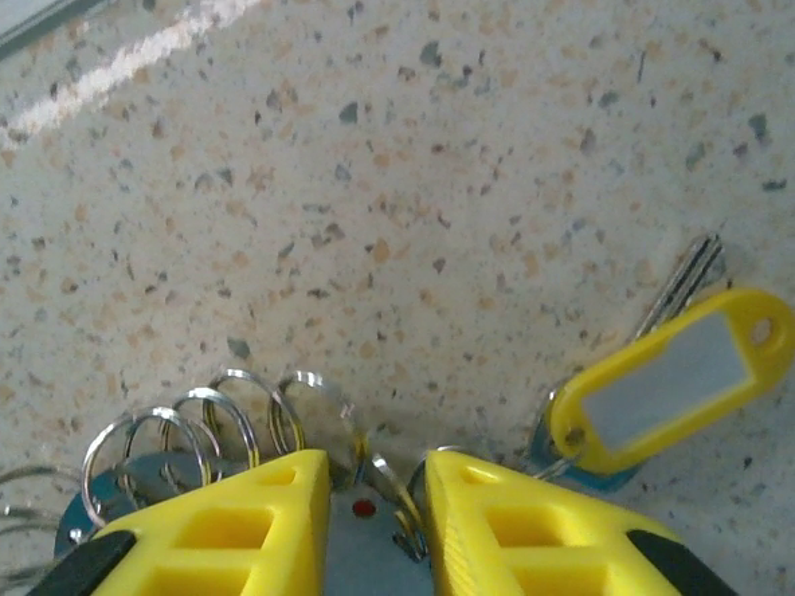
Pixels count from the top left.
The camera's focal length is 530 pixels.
Operator: Looking at the image, is the key at <689, 274> situated on the gripper's left or right?
Robot: right
Operator: Looking at the image, is the yellow tag at <673, 379> situated on the gripper's left or right?
Robot: right
Operator: Estimate the distance between the camera and the key at <689, 274>. Give it in cm.
Robot: 9.5
Operator: In the tool frame, what's the up-or-down component of the offset to the yellow tag at <673, 379> from the tool axis (cm)? Positive means up.
Robot: 1.1
Operator: How much distance separates the camera from the yellow tag at <673, 379> (cm)?
Robot: 10.0
